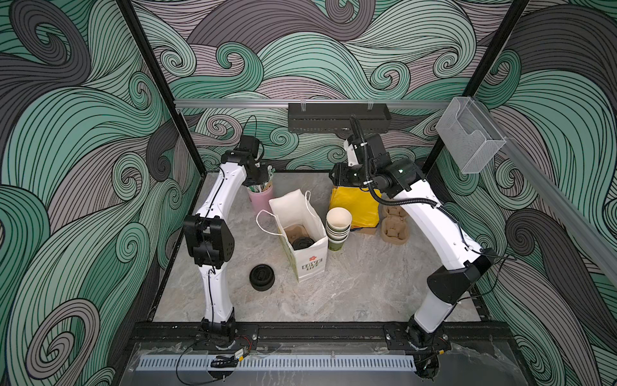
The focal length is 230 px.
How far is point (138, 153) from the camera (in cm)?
79.5
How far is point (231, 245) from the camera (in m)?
0.588
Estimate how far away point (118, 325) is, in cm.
70.7
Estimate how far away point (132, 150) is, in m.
0.772
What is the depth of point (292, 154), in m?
1.191
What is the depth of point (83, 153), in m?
0.597
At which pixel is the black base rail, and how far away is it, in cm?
(395, 335), 74.4 cm
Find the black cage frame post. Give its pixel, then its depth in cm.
(200, 167), 121.9 cm
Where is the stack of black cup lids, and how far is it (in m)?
(262, 277), 0.834 m
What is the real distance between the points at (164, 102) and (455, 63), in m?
1.129
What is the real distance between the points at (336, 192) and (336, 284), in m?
0.405
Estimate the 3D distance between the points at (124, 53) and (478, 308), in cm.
145.9
